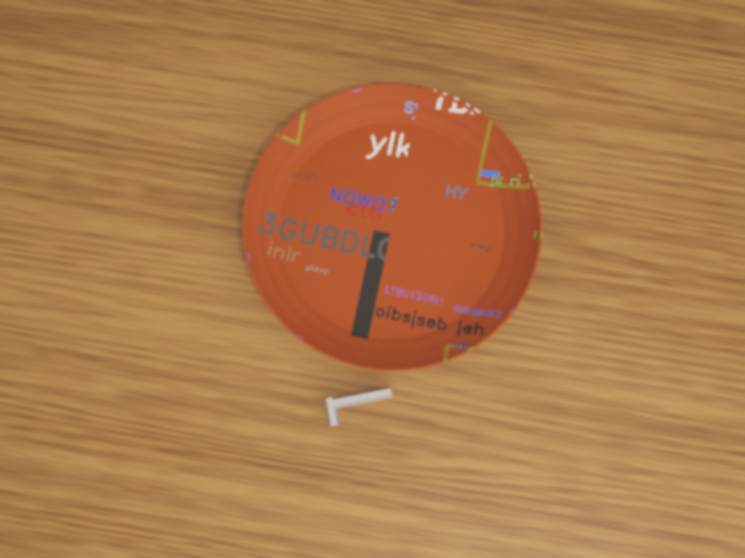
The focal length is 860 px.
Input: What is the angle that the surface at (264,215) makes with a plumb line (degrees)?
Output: 61
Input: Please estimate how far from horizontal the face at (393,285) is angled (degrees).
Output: 0
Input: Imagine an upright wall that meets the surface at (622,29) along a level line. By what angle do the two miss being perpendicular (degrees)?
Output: 0
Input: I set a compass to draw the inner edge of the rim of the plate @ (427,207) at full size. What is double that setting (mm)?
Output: 168
